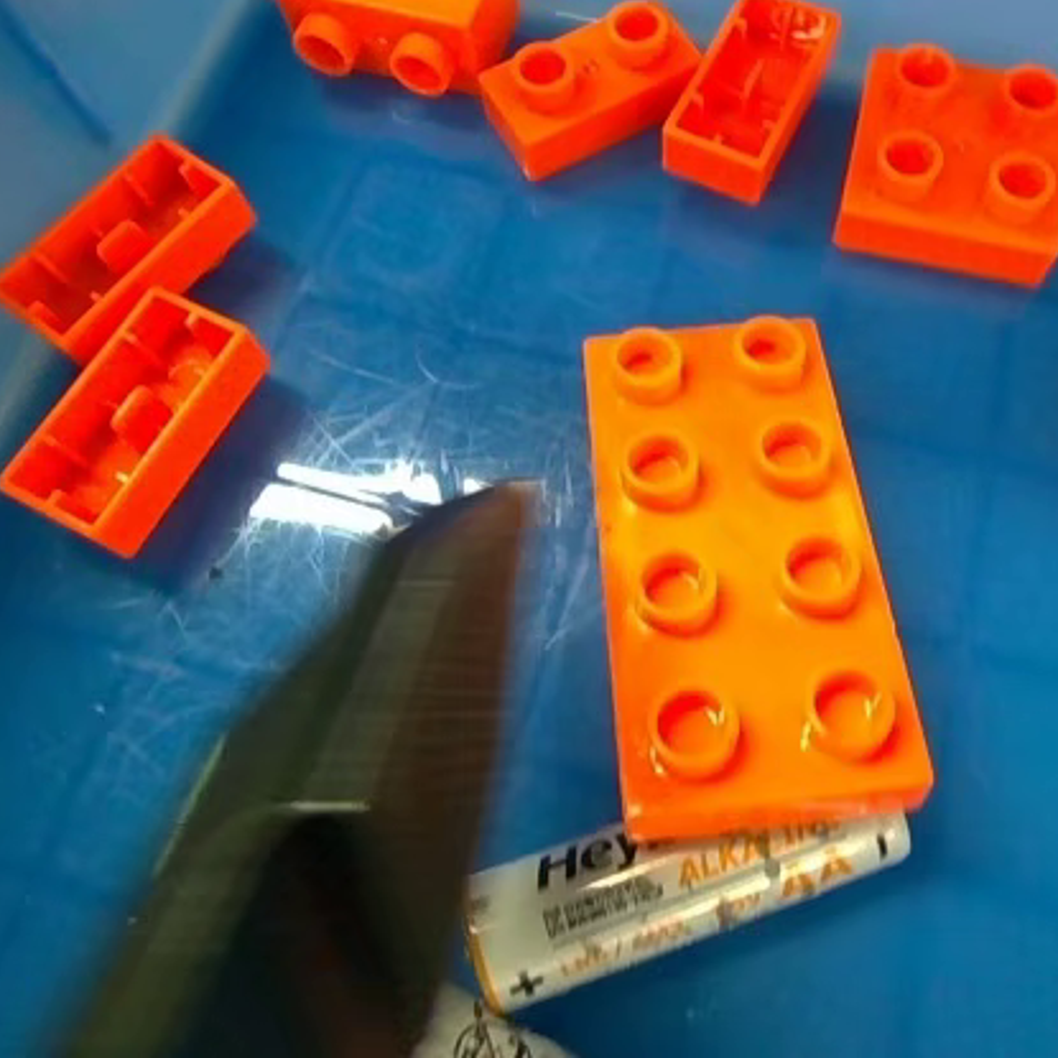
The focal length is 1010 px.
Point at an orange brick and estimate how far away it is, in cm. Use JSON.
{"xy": [760, 681], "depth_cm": 11.4}
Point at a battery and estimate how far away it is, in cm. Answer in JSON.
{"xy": [579, 911], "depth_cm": 11.0}
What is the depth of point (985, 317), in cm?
15.2
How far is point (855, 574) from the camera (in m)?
0.118
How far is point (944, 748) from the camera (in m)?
0.124
